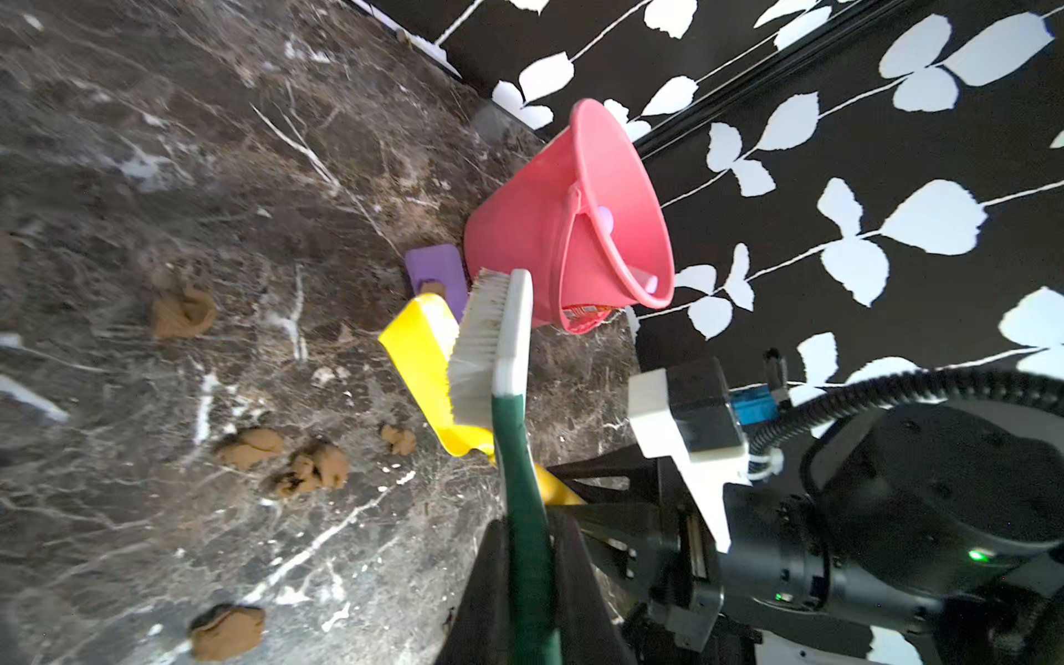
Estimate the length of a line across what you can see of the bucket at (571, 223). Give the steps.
True size ~ 18.9 cm
Opposite edges: (517, 172), (661, 308)
Size in the image = sqrt((661 - 517)**2 + (308 - 172)**2) = 198 px
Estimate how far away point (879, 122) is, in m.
0.59
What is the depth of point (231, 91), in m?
0.28
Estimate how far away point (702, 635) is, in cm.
19.4
